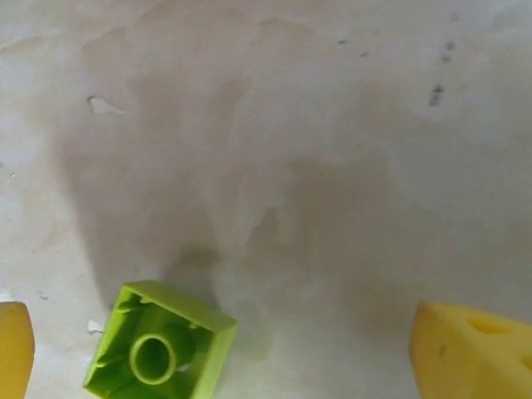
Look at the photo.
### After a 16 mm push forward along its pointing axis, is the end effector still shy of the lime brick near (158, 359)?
yep

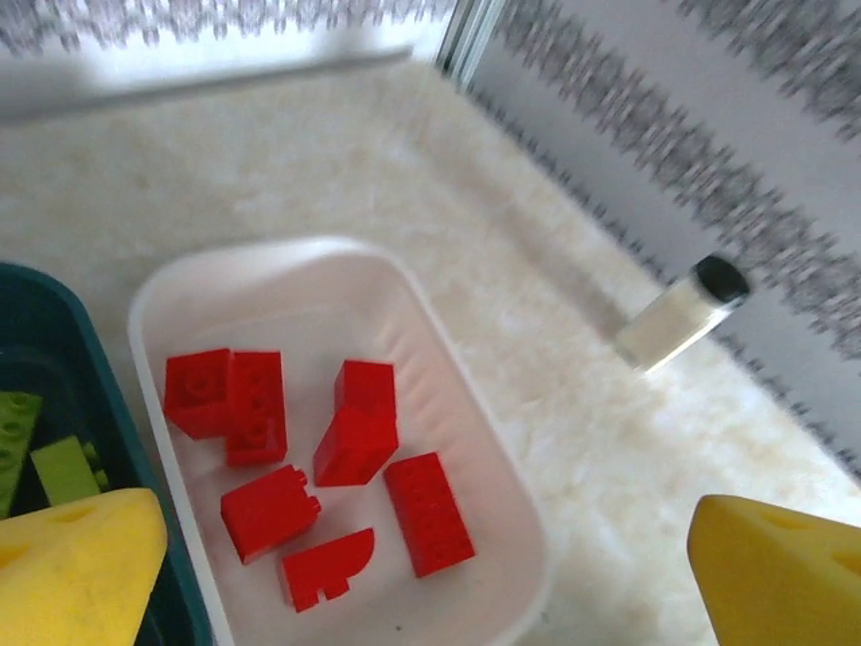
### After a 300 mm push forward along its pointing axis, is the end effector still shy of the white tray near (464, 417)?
nope

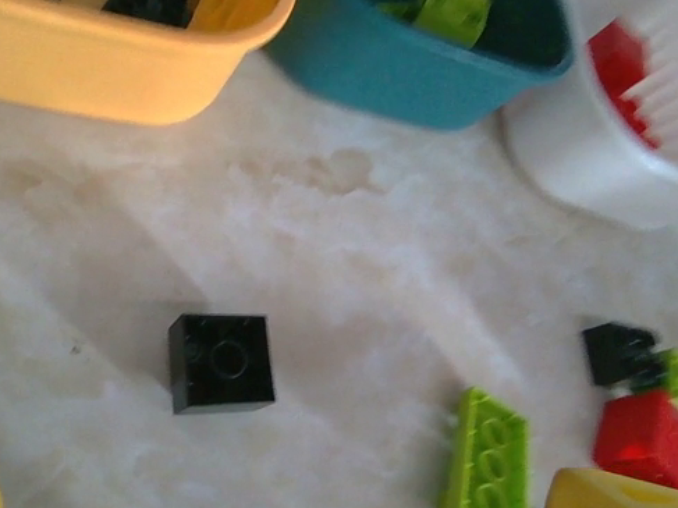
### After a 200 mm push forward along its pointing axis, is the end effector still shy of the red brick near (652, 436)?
nope

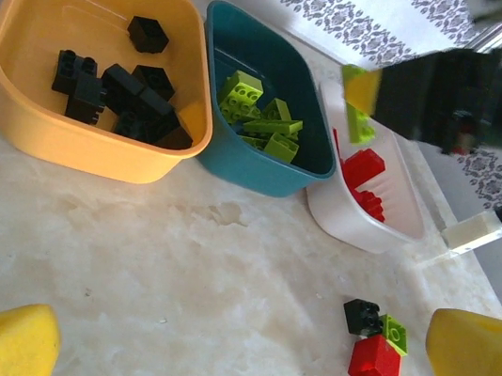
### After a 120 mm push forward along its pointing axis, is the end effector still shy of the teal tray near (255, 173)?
yep

